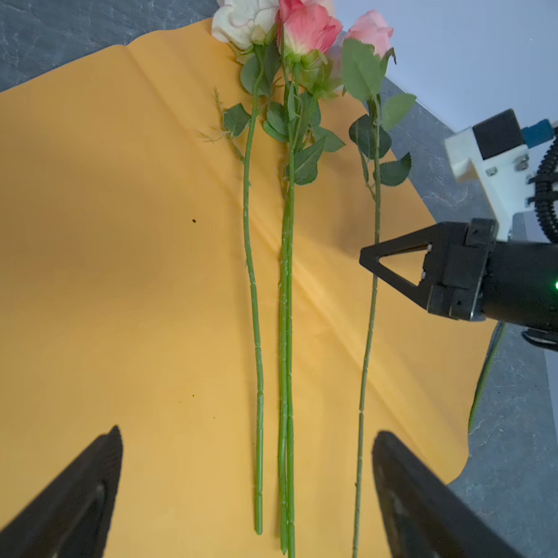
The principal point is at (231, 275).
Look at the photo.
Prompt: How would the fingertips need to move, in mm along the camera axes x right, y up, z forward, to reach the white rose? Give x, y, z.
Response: 6, 290, 222

